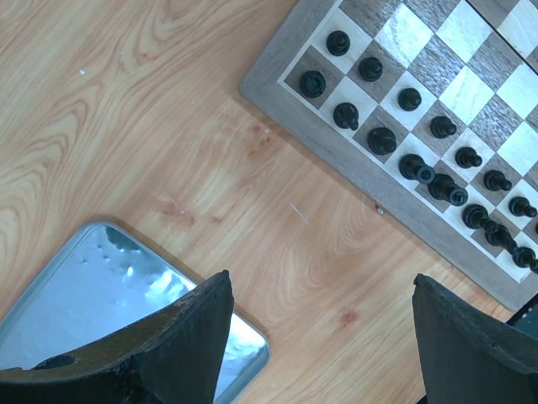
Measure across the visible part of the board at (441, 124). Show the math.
Actual size ≈ 14.4 cm
Edges: (378, 203), (507, 43)
Size in the image = √((507 − 378)² + (203 − 43)²) = 206 px
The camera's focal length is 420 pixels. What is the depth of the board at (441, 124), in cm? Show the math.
Distance = focal length × actual size / size in the image = 420 × 14.4 / 206 = 29.4 cm
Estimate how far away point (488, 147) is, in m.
0.314
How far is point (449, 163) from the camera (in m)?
0.315
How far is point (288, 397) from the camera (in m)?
0.393
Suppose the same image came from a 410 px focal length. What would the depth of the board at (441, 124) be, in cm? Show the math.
Distance = focal length × actual size / size in the image = 410 × 14.4 / 206 = 28.7 cm
